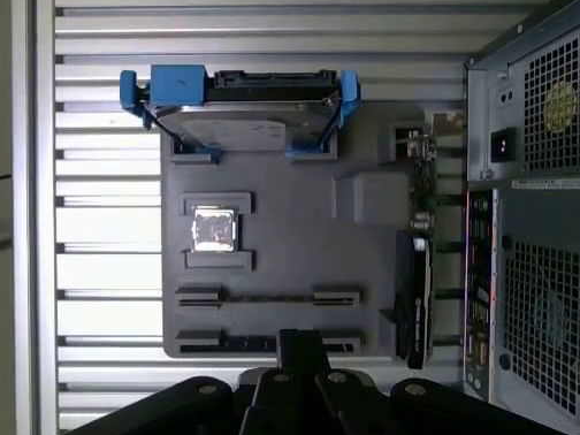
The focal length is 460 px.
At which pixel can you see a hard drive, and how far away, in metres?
(245,124), 0.260 metres

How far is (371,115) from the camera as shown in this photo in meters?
0.375

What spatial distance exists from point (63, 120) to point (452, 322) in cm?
36.9

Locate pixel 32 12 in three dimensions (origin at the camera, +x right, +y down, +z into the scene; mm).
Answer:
(-217, -173, 365)

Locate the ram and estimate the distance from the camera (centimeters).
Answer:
[267, 296], 37.5 centimeters

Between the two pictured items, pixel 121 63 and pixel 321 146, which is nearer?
pixel 321 146

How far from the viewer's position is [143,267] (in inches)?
14.82

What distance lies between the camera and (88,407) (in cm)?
38.1

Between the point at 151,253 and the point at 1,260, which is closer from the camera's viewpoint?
the point at 151,253

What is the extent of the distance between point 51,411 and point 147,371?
9.1cm

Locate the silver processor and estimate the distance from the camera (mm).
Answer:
(215, 227), 359 mm

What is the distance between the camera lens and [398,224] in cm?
24.0

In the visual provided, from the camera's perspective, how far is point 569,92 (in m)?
0.271

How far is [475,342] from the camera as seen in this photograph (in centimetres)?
36.0

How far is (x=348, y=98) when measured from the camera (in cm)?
21.4

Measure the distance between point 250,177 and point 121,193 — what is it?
0.109 meters

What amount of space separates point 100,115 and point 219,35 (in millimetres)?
120

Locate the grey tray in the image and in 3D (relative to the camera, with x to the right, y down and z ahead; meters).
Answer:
(290, 251), at (0.000, 0.027, 0.374)

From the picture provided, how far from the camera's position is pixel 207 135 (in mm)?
290

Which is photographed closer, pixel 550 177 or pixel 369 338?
pixel 550 177

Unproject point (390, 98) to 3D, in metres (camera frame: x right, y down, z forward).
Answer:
(0.083, -0.099, 0.379)
